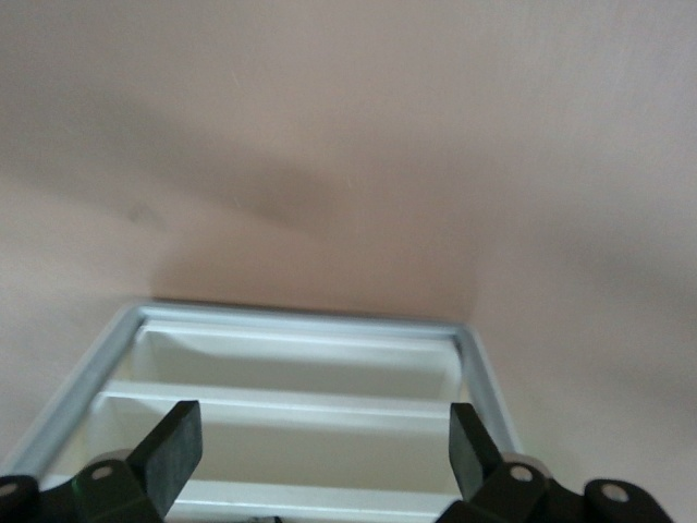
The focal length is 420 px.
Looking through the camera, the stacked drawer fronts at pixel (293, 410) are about 0.280 m away.
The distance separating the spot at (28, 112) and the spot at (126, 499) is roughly 0.286 m.
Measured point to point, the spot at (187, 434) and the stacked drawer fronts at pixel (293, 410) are 0.148 m apart.
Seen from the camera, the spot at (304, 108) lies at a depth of 0.266 m.
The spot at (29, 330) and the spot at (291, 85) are 0.323 m apart.
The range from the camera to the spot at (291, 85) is 0.259 m.
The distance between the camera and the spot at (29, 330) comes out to 0.374 m.
